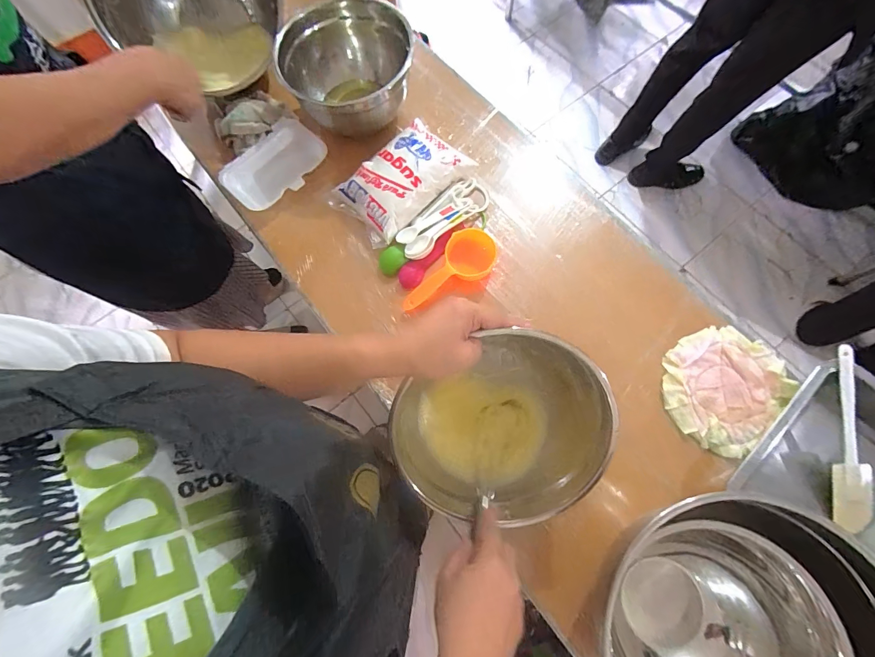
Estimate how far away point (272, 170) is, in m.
0.635
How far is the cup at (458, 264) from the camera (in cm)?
58.9
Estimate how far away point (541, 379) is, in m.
0.397
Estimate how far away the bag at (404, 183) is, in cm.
61.4
